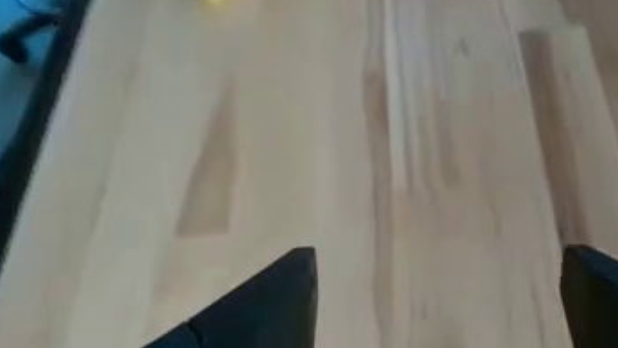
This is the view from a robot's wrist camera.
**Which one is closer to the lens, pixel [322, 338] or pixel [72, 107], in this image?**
pixel [322, 338]

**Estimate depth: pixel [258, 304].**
roughly 3.2 inches

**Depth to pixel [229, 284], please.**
roughly 12.6 inches

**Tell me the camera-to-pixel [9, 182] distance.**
roughly 15.3 inches

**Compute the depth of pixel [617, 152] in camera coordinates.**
roughly 12.1 inches

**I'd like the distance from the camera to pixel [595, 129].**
roughly 12.5 inches

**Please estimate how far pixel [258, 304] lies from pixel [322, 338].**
roughly 8.7 inches

